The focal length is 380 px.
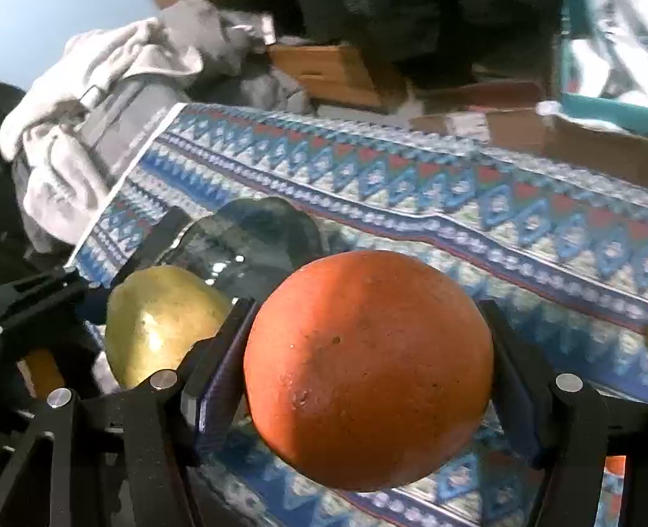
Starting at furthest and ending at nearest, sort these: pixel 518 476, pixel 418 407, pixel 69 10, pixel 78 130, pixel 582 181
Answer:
pixel 69 10, pixel 78 130, pixel 582 181, pixel 518 476, pixel 418 407

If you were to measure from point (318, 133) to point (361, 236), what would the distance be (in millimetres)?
154

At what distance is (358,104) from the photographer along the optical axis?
3.060ft

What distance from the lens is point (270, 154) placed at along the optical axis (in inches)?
18.60

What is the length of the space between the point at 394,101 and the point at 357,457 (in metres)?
0.955

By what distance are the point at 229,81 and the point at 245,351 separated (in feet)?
3.133

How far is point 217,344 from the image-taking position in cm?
9.5

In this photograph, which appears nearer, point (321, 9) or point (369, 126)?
point (369, 126)

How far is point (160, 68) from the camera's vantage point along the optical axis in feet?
1.965

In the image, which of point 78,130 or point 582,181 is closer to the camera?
point 582,181

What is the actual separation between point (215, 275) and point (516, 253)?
312 mm

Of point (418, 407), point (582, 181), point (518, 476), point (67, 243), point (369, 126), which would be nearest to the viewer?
point (418, 407)

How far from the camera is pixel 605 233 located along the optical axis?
0.246 meters

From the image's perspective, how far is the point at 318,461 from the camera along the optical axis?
0.080 metres

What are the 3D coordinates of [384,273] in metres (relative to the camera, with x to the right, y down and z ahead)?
(0.014, 0.002, 0.090)

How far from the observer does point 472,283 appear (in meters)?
0.282

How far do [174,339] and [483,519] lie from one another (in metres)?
0.242

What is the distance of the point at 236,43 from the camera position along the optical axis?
816 millimetres

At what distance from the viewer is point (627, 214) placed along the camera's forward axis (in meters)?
0.234

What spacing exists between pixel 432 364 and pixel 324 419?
0.026 m

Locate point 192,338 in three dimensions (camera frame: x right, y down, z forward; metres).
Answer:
(-0.052, 0.030, 0.142)

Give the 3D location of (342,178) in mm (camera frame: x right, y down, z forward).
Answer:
(19, -91, 404)

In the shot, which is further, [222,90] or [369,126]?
[222,90]
